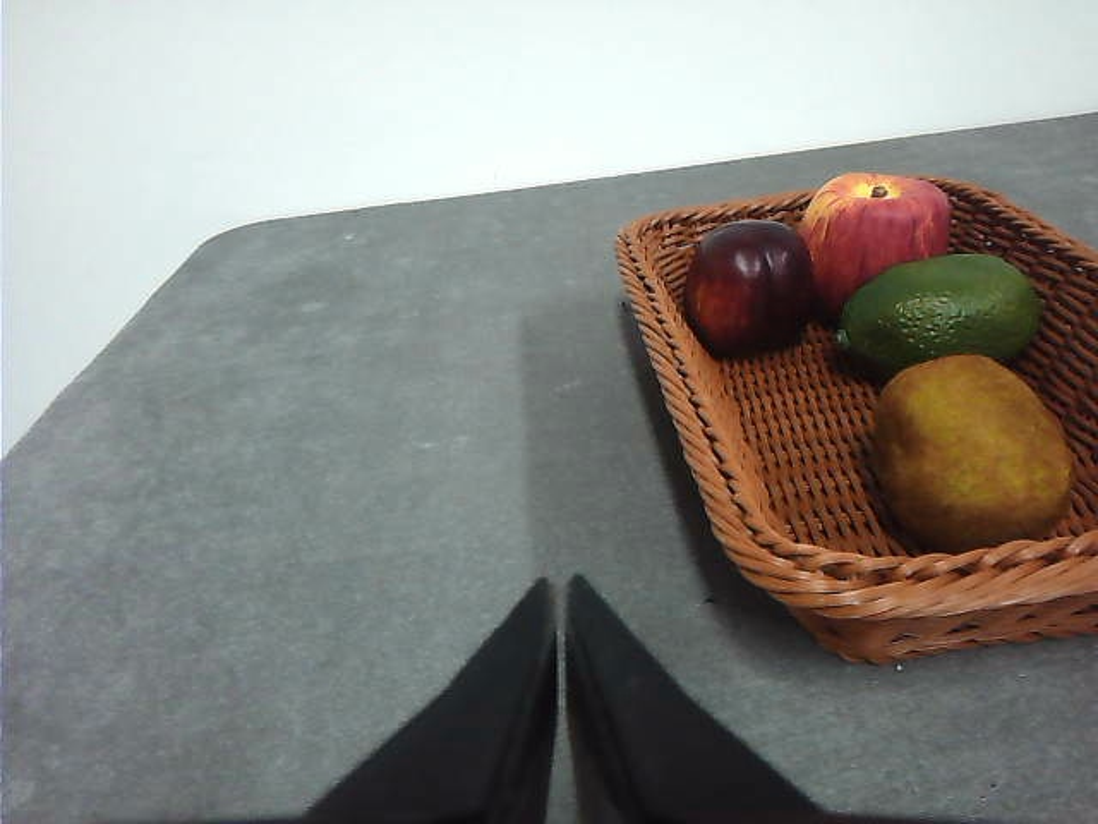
To grasp the dark purple fruit at x=748, y=278, what opening width is needed in cm? Round it. 6 centimeters
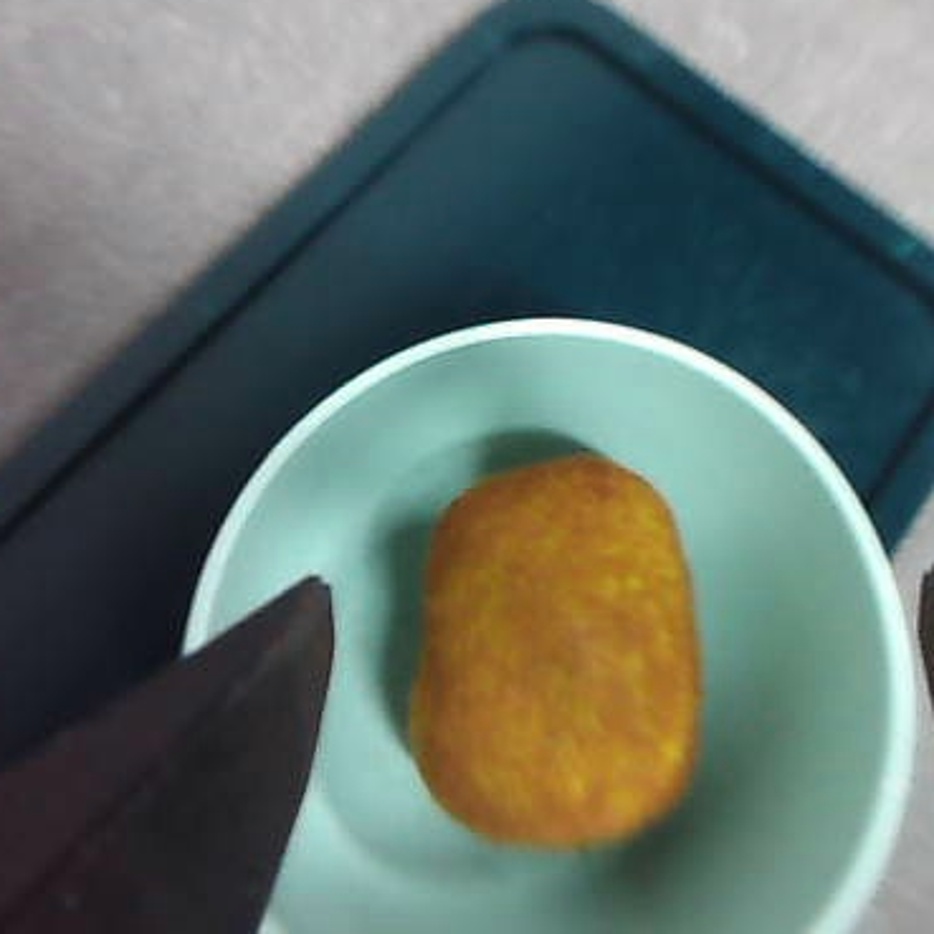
To grasp the orange-brown fruit at x=558, y=682, what opening width is needed in cm? Round it. 5 centimeters
